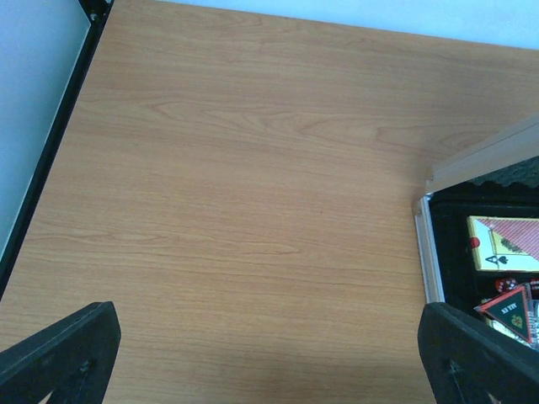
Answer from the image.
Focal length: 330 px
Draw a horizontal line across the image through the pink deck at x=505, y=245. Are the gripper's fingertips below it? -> yes
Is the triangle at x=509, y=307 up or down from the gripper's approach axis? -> down
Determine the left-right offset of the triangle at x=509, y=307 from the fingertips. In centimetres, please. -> right by 26.4 centimetres
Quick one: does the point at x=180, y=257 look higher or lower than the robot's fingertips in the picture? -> higher
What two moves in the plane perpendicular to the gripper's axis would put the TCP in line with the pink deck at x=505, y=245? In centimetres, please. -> right by 27.9 centimetres / down by 13.4 centimetres
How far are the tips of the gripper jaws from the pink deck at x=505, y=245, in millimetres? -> 402 millimetres
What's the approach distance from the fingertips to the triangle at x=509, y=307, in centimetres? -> 20.5 centimetres
